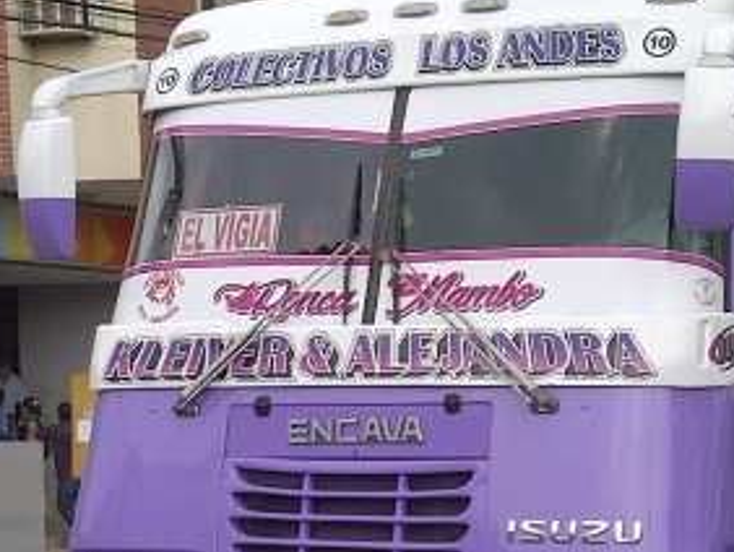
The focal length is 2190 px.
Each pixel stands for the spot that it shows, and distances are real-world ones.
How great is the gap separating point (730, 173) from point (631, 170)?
0.61 meters

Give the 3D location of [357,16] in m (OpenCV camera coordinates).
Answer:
(-0.03, -0.89, 7.59)

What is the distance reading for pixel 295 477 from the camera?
6926 mm

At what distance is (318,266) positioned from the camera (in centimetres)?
724

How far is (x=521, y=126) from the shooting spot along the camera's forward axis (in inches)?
283

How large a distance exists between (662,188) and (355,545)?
1.49 metres

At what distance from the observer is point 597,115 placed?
711 centimetres

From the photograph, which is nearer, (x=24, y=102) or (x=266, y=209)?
(x=266, y=209)

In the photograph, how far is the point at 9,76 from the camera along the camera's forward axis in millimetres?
23408

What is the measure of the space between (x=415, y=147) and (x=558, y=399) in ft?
3.63

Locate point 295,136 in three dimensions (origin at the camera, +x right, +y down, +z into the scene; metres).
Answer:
(-0.24, -0.47, 7.49)

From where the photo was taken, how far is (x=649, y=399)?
258 inches

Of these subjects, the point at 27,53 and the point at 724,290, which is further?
the point at 27,53

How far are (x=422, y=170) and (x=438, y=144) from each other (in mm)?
102

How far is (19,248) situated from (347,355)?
18.5m

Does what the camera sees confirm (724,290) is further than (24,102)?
No

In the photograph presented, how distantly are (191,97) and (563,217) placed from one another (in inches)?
60.3

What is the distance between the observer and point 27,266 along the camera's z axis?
2661 centimetres

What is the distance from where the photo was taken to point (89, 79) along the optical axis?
8046mm

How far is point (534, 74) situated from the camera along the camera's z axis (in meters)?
7.23

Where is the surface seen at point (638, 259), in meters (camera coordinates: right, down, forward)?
(0.85, -0.05, 6.85)
